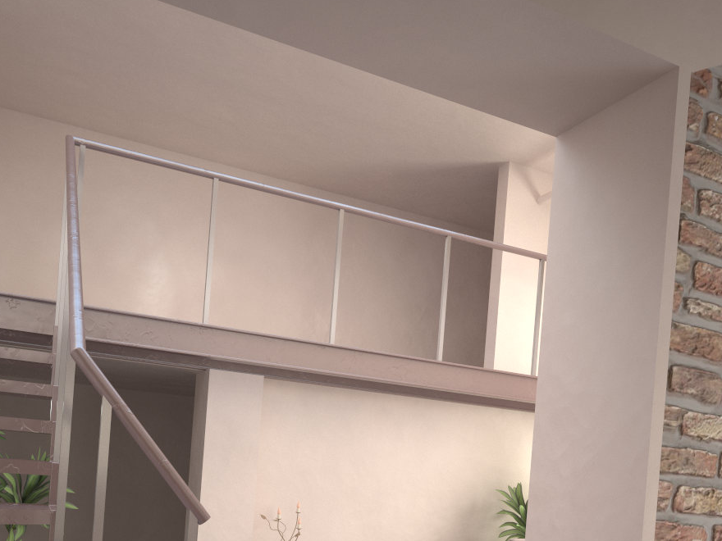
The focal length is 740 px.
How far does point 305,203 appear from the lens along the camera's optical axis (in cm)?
816

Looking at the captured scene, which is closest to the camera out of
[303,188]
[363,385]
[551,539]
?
[551,539]

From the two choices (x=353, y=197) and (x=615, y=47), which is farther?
(x=353, y=197)

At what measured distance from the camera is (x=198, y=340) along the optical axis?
15.9 feet

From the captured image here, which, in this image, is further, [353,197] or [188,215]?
[353,197]

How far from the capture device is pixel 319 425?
19.0 feet

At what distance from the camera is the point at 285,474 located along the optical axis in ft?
18.3

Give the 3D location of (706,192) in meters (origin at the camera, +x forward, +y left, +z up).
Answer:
(1.63, -0.72, 0.16)

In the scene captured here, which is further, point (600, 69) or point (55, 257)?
point (55, 257)

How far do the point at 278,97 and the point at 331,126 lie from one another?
0.57 meters

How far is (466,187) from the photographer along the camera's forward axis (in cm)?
783

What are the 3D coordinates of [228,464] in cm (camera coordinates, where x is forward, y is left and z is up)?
(525, 96, -136)

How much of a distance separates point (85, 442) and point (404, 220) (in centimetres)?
399

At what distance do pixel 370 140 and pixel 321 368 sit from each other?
260cm

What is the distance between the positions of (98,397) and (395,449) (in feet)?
10.6

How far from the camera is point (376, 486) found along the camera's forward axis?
19.3 feet

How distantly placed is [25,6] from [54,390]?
3.07m

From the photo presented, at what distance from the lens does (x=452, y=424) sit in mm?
6284

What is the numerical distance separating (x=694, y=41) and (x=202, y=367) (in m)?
4.37

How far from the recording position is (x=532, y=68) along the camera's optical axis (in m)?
1.71

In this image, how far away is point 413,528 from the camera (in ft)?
19.4

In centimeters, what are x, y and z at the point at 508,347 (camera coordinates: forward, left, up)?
(679, -134, -68)

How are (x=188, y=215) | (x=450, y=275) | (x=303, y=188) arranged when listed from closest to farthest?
(x=188, y=215) → (x=303, y=188) → (x=450, y=275)
